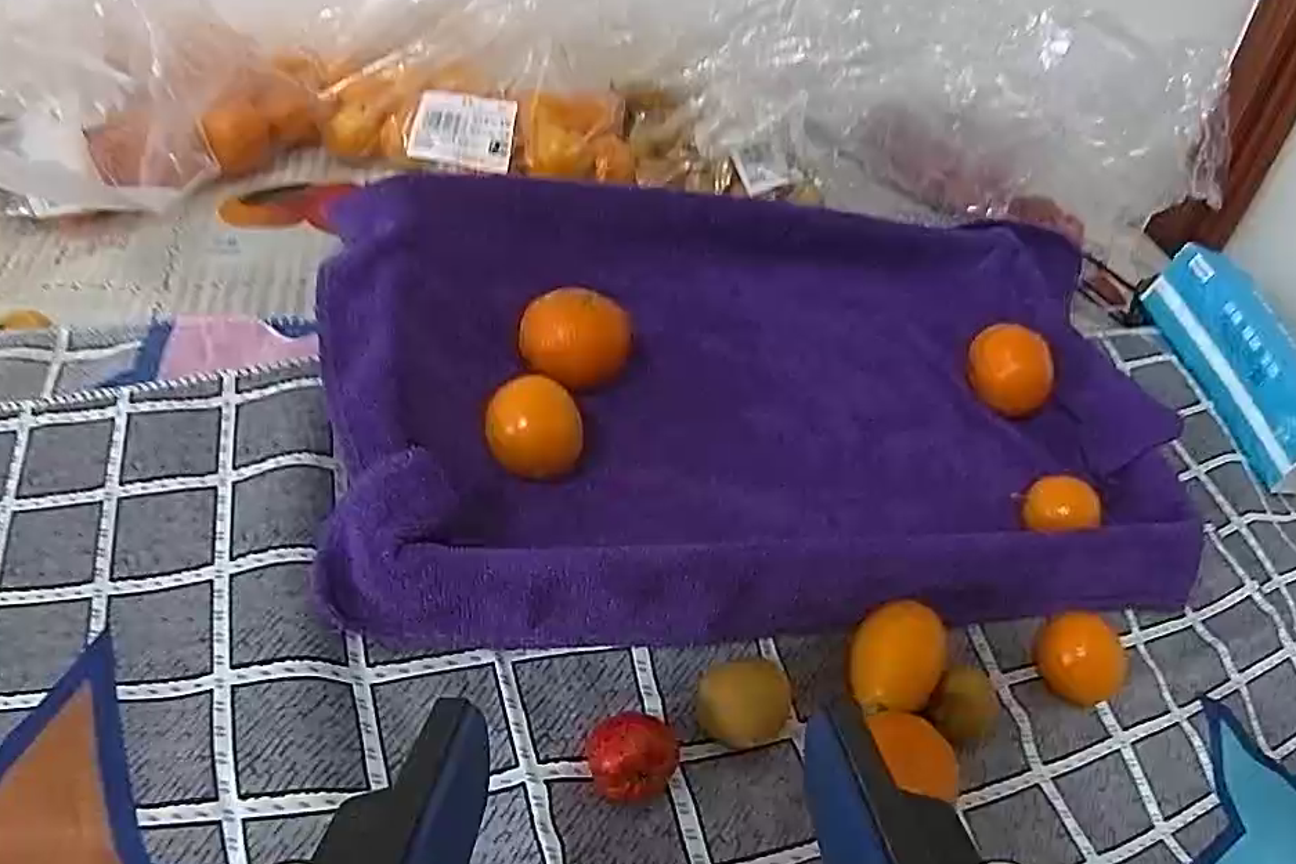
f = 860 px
[request] Centered and lined up on top of the purple towel near (795,459), would the round orange fruit near (534,427) extend past both ends of it?
[reply] no
[request] To start with the rightmost of the two items in the image, which should the arm pick up, the red fruit near (627,752) or the yellow fruit near (895,658)?
[reply] the yellow fruit
[request] To line the red fruit near (627,752) up horizontally with the yellow fruit near (895,658) in the image, which way should it slide, right or left?
[reply] right
